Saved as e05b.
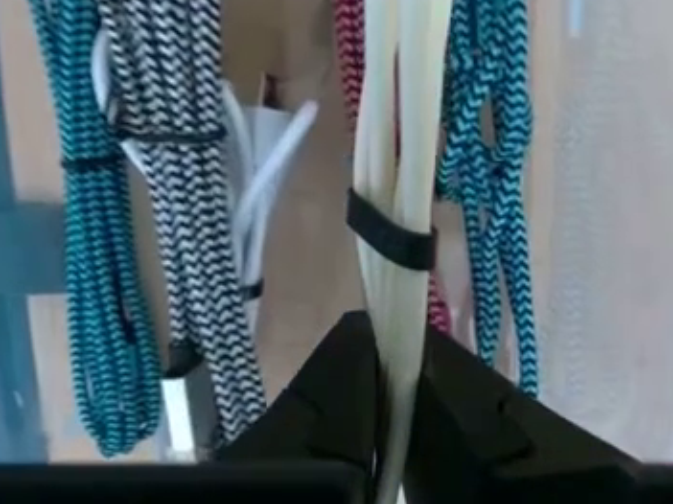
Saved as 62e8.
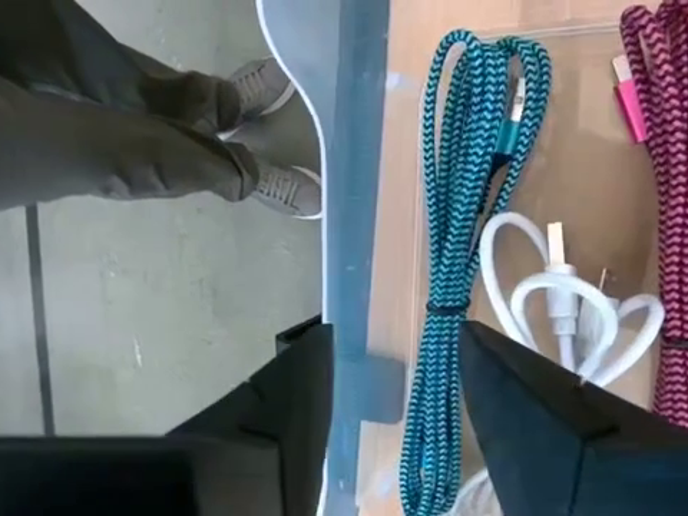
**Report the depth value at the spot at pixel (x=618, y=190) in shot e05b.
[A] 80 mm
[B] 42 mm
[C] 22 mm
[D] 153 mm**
D

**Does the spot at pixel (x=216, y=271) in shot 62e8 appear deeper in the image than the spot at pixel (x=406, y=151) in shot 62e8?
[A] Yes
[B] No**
A

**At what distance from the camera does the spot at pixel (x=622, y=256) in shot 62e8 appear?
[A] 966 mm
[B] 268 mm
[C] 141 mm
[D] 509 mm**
C

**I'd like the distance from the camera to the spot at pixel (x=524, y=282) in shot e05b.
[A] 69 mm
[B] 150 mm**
B

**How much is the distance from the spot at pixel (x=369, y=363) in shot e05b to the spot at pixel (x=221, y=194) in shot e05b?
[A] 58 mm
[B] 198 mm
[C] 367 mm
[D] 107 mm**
A

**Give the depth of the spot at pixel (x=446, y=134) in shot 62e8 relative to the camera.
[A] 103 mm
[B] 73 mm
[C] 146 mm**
C

